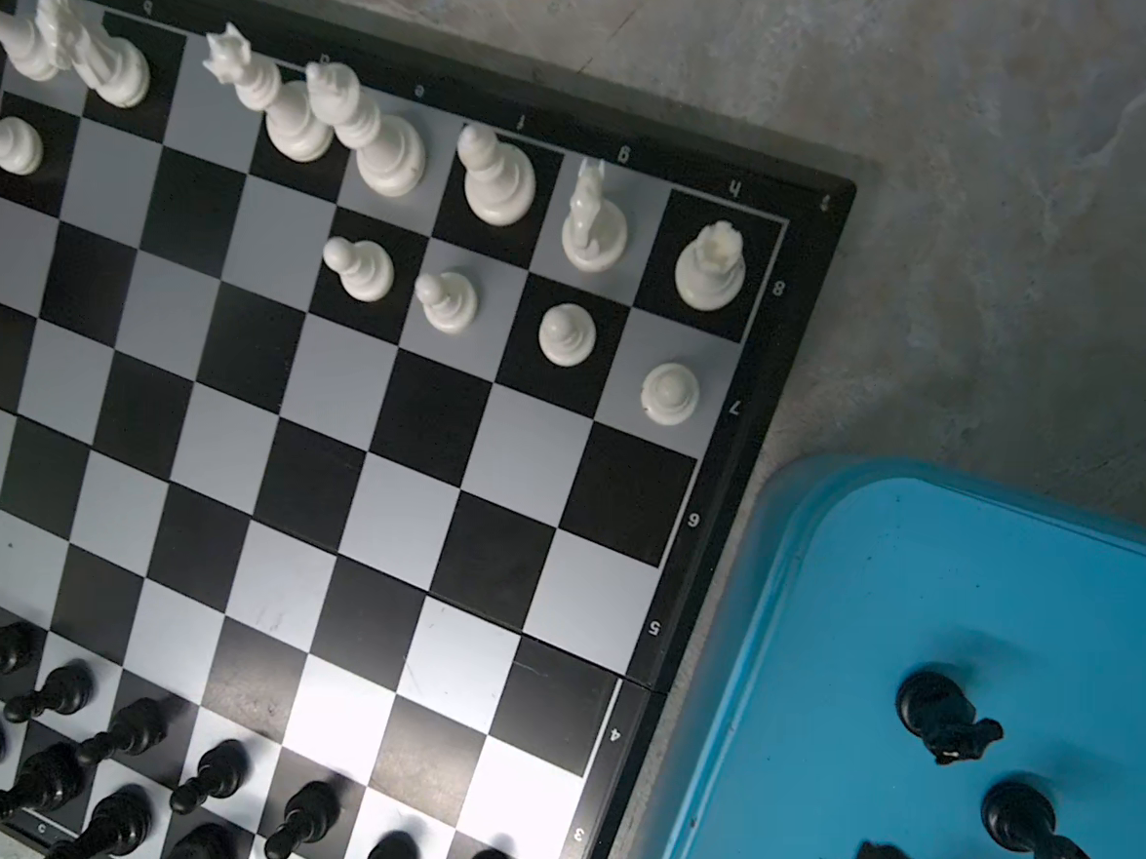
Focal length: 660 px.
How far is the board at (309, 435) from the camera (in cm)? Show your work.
Actual span ≈ 25.1 cm
Edge pixels: (178, 837), (433, 56)
Span in the image = √((433 - 178)² + (837 - 56)²) = 822 px
Depth = focal length · actual span / span in the image = 660 · 25.1 / 822 = 20.2 cm
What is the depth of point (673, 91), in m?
0.196
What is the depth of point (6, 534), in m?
0.232
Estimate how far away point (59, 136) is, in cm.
21.7
